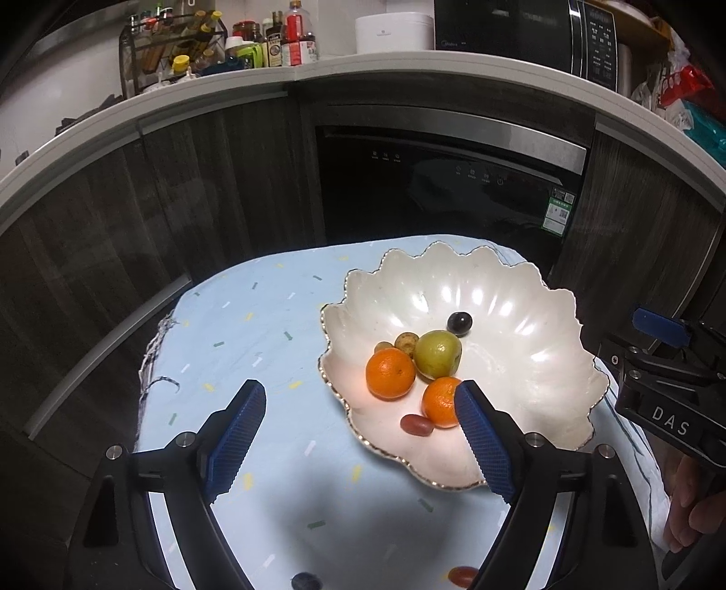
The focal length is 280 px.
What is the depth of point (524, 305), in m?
0.29
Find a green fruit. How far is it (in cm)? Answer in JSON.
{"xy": [438, 354], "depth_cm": 23.7}
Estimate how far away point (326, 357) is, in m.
0.22
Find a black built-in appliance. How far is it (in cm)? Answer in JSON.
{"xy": [454, 191], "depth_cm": 47.8}
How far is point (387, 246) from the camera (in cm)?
44.7
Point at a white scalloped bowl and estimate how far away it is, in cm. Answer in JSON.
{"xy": [522, 354], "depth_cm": 27.1}
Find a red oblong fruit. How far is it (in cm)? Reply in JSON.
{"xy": [416, 425], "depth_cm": 21.4}
